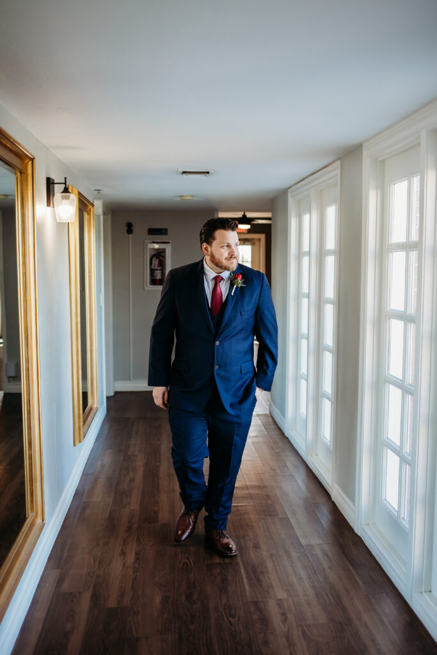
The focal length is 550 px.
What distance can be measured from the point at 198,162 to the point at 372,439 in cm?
203

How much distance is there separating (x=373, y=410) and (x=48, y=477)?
1.80 meters

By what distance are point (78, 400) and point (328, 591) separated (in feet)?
6.93

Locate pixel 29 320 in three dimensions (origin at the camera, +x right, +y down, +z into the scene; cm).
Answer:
(-89, -3, 257)

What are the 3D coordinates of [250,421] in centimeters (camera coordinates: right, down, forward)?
(17, 49, 287)

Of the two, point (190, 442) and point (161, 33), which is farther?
point (190, 442)

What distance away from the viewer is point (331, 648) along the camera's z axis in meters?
2.11

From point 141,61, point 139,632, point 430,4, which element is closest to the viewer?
point 430,4

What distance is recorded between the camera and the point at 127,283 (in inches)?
269

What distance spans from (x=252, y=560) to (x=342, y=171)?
231cm

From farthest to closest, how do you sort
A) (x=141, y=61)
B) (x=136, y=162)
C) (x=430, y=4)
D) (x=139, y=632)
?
(x=136, y=162) → (x=139, y=632) → (x=141, y=61) → (x=430, y=4)

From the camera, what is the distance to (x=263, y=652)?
6.87 ft

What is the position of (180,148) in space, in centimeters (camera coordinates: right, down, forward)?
(-22, -103, 314)

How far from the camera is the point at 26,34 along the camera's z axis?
1610 millimetres

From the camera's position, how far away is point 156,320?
2906 mm

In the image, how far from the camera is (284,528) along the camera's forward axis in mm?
3137

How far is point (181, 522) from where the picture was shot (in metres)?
2.98

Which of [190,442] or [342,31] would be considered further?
[190,442]

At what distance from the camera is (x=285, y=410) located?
5.02 m

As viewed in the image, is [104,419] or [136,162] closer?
[136,162]

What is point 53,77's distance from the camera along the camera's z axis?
6.40 feet

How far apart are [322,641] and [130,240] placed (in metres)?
5.37

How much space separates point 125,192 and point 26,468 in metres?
3.11
